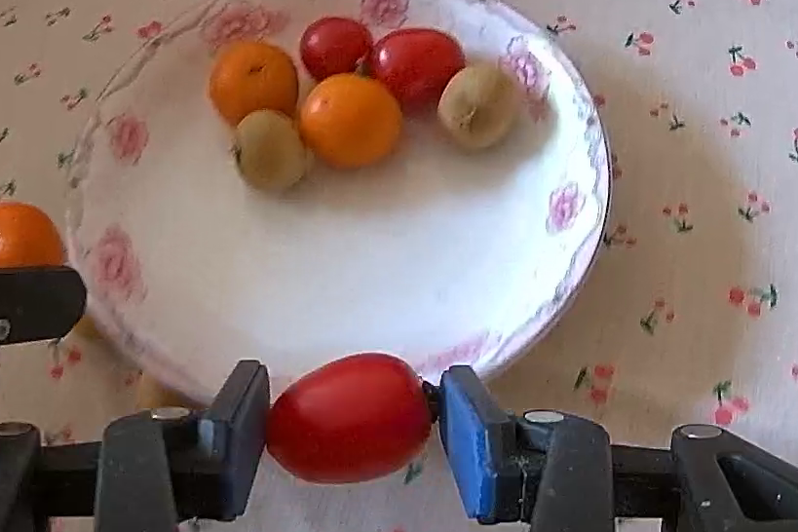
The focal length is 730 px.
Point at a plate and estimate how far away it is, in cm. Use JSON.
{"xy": [345, 296], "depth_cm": 24.2}
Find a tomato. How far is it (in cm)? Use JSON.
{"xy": [350, 418], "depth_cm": 13.3}
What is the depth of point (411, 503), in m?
0.210
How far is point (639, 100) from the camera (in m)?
0.278
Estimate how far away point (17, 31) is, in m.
0.335
